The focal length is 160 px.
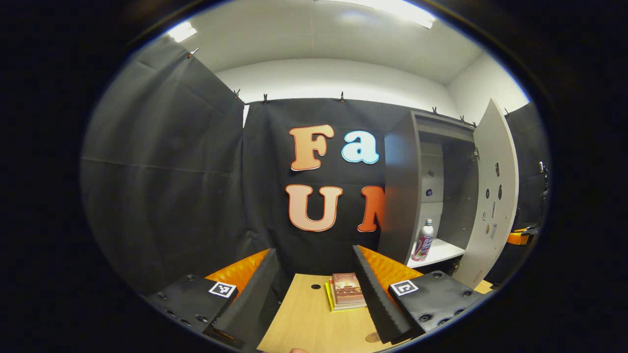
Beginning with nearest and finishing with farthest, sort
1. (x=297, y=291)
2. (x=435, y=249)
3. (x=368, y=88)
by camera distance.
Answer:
(x=435, y=249) → (x=297, y=291) → (x=368, y=88)

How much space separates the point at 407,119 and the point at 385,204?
49.6 centimetres

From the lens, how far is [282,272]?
3.006 feet

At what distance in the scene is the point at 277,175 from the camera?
100.1 cm

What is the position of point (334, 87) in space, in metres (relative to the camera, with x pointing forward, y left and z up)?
(1.091, -0.177, 0.851)

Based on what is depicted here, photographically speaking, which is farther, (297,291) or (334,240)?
(334,240)

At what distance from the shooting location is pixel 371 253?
4.99 inches

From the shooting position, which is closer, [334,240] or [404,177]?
[404,177]

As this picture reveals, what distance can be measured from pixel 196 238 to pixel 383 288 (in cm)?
73.1

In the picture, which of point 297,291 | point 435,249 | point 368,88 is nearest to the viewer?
point 435,249

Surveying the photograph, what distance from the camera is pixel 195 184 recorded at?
54.7cm

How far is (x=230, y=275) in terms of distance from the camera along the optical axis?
3.32 inches

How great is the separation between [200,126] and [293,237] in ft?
2.921

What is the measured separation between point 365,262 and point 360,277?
0.018m

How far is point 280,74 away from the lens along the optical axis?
112.9 cm

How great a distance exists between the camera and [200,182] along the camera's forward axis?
0.584 metres

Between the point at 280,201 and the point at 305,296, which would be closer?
the point at 305,296

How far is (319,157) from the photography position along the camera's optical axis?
3.187ft

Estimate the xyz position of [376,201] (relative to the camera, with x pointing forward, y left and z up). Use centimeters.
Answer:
(85.7, -36.6, -15.4)

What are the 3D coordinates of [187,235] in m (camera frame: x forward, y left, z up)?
(0.447, 0.520, -0.269)

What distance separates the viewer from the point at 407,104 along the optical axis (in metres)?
1.072

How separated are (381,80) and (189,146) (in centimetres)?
157.1

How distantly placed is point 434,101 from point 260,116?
1674 mm
